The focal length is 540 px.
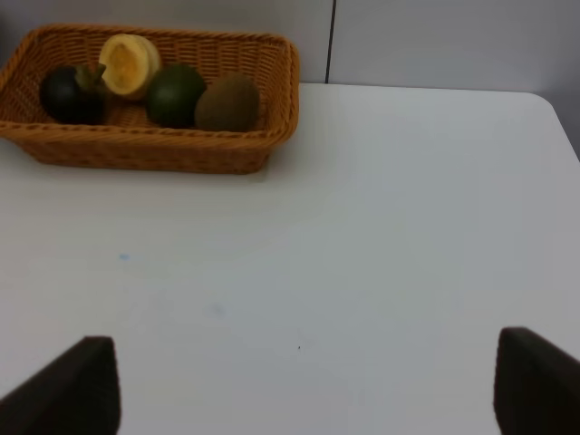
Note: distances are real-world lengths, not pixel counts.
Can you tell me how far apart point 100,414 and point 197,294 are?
1.092 ft

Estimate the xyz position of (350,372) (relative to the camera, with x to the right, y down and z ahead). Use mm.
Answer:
(45, 112, 408)

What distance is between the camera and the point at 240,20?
607 mm

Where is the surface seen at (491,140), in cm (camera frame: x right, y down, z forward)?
(21.8, -8.8, 59.7)

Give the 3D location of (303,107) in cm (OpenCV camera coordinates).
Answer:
(1.5, -13.2, 63.0)

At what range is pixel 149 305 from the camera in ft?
1.451

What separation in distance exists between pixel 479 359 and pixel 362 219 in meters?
0.161

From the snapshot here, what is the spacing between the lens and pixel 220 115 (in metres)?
0.525

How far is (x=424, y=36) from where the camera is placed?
0.611m

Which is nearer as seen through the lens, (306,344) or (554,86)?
(306,344)

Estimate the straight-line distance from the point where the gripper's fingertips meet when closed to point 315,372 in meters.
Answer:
0.299

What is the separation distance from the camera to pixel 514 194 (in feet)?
1.774

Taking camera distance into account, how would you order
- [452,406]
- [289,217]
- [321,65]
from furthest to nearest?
1. [321,65]
2. [289,217]
3. [452,406]

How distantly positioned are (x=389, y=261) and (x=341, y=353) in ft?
0.337

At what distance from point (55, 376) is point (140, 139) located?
0.402 metres

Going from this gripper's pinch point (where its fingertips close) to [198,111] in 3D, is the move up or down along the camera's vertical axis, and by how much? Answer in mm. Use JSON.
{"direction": "up", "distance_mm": 138}

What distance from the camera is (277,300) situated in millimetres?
449

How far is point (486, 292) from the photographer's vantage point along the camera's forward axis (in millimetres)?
460

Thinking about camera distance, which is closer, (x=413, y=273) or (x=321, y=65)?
(x=413, y=273)

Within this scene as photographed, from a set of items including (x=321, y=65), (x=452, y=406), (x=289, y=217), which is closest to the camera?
(x=452, y=406)

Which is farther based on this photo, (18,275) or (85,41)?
(85,41)

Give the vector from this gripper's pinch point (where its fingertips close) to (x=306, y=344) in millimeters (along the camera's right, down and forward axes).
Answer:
(8, 64, 302)

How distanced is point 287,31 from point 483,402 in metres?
0.430

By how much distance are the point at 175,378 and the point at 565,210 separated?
0.389 m

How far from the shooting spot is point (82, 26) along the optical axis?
595 mm

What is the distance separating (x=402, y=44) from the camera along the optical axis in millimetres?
619

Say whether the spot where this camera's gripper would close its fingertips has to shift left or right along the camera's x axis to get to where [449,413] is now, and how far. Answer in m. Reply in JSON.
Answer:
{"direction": "right", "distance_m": 0.108}
